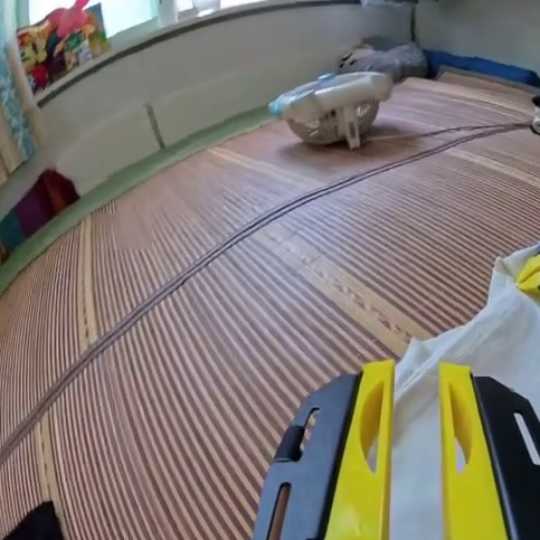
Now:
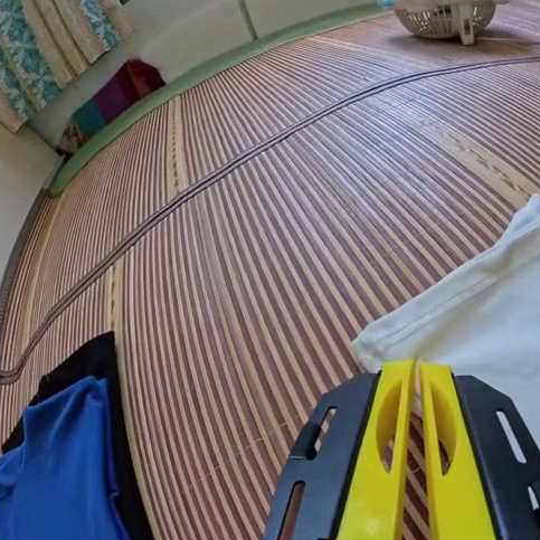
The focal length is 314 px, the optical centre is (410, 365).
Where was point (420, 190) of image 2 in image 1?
[304, 346]
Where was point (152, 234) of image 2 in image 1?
[71, 390]
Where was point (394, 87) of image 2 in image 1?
[279, 217]
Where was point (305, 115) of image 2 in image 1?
[199, 256]
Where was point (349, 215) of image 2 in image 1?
[241, 380]
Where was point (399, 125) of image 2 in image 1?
[282, 268]
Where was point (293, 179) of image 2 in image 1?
[189, 337]
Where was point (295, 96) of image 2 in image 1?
[191, 230]
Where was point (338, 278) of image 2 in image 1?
[238, 452]
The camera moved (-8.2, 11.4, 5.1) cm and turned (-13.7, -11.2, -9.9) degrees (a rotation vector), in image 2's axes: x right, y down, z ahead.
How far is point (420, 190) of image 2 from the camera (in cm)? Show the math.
Match in image 1: (304, 346)
Lens distortion: too large to triangulate
Depth ≈ 50.2 cm
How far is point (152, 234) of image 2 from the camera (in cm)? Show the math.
Match in image 1: (71, 390)
Lens distortion: too large to triangulate
Depth ≈ 59.7 cm
